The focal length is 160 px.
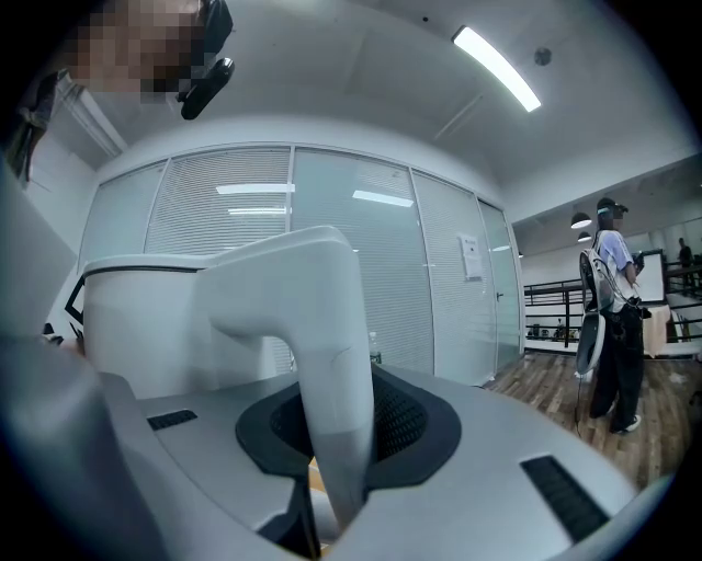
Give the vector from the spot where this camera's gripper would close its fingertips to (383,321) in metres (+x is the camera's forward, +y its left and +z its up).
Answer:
(1.016, -0.220, -0.232)

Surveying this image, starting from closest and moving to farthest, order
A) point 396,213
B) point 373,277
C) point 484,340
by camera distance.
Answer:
point 373,277 < point 396,213 < point 484,340

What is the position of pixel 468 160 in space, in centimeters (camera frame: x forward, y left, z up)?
(185.7, -174.4, 181.0)

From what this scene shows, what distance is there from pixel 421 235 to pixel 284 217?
1.081m

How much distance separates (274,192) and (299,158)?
0.375 metres

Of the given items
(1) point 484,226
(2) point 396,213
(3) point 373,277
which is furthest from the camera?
(1) point 484,226

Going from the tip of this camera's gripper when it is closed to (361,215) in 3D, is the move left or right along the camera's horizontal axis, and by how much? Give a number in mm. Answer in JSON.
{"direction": "right", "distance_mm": 71}

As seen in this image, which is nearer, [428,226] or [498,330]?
[428,226]

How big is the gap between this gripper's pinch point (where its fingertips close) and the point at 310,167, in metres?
1.382

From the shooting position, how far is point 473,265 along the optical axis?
1.507 metres

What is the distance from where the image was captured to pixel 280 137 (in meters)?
1.054

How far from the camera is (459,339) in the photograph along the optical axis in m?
1.343

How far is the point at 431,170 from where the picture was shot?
1.519 metres

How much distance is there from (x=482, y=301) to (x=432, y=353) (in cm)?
86.1

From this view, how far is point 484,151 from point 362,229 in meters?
3.183

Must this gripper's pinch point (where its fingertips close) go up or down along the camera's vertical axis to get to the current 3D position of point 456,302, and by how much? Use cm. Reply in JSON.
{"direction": "down", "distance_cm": 15.1}

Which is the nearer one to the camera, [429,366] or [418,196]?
[429,366]

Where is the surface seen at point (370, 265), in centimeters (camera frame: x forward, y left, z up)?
(113.8, -12.1, 10.4)

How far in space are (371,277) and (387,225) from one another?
444 millimetres

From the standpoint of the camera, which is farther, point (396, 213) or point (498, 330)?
point (498, 330)

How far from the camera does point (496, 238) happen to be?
1.769 m

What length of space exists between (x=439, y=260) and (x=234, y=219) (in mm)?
1598

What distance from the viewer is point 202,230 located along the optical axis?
81.9 cm

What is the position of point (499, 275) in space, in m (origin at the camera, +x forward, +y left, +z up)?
(1.686, -1.850, 0.066)

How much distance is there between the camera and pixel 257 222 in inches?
36.84

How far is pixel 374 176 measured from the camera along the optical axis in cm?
125.7

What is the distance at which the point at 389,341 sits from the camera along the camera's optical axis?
112.2 centimetres
